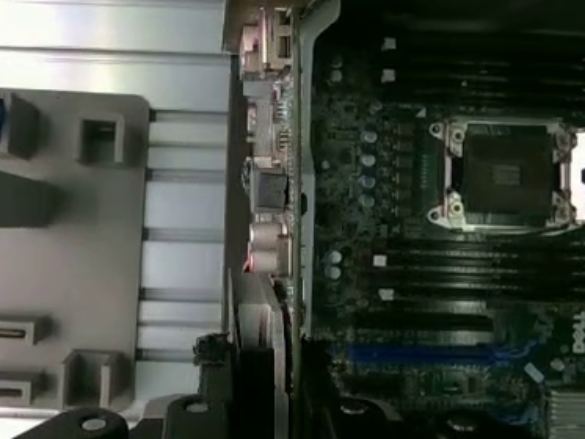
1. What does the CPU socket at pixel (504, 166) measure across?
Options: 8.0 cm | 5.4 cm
8.0 cm
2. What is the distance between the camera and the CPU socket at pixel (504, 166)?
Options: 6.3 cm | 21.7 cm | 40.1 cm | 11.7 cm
40.1 cm
